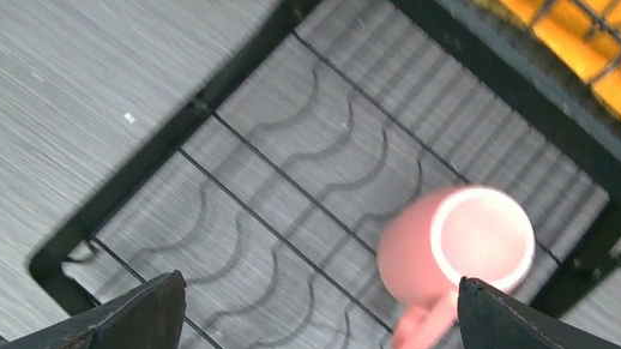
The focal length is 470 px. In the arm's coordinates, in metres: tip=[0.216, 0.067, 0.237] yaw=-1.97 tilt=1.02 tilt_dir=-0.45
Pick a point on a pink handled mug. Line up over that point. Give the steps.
Pink handled mug: pixel (458, 248)
Where the gripper would land: (303, 292)
Error right in the image ≈ 0.080 m
Error up in the image ≈ 0.023 m
Image right, in the arm's axes = (cos(yaw), sin(yaw)) = (cos(-1.97), sin(-1.97)) = (-0.389, -0.921)
Image up, in the arm's axes = (-sin(yaw), cos(yaw)) = (0.921, -0.389)
Move = error right * image right + error up * image up = 0.080 * (-0.389, -0.921) + 0.023 * (0.921, -0.389) = (-0.010, -0.083) m
New position = tip + move = (0.216, 0.067) + (-0.010, -0.083) = (0.206, -0.016) m
Distance to move = sqrt((-0.010)^2 + (-0.083)^2) = 0.084 m
Lined up before moving (within 0.02 m)? 0.084 >= 0.02, so no
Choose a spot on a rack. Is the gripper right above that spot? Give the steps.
Rack: pixel (158, 176)
Where the gripper would land: (303, 292)
Error right in the image ≈ -0.111 m
Error up in the image ≈ 0.087 m
Image right, in the arm's axes = (cos(yaw), sin(yaw)) = (cos(-1.97), sin(-1.97)) = (-0.389, -0.921)
Image up, in the arm's axes = (-sin(yaw), cos(yaw)) = (0.921, -0.389)
Move = error right * image right + error up * image up = -0.111 * (-0.389, -0.921) + 0.087 * (0.921, -0.389) = (0.123, 0.068) m
New position = tip + move = (0.216, 0.067) + (0.123, 0.068) = (0.339, 0.135) m
Distance to move = sqrt(0.123^2 + 0.068^2) = 0.141 m
Lined up (within 0.02 m)? 0.141 >= 0.02, so no
